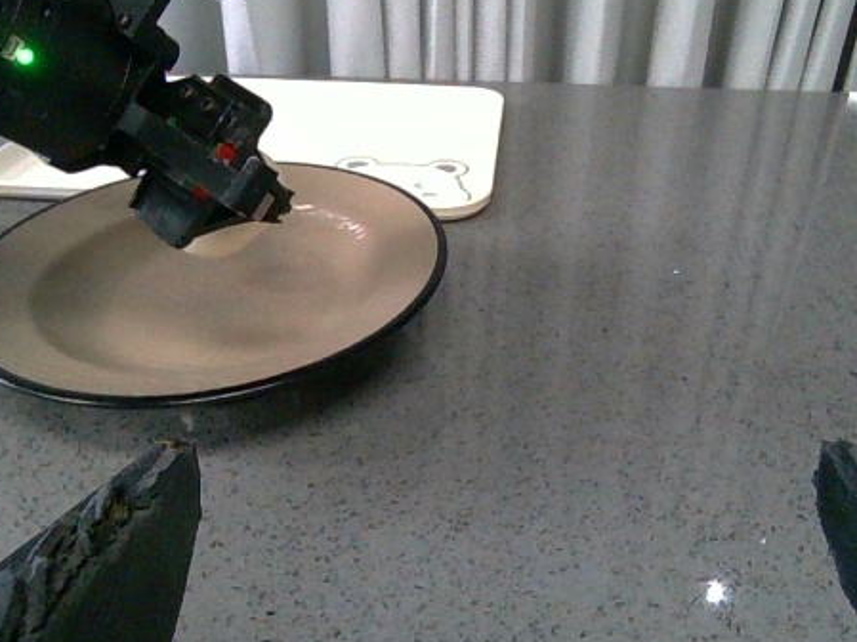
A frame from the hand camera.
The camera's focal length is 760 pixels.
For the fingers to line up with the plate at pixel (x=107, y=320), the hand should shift 162 mm left.
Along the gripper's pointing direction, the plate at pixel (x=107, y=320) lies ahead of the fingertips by 229 mm.
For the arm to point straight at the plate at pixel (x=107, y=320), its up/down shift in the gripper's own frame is 123 mm down.
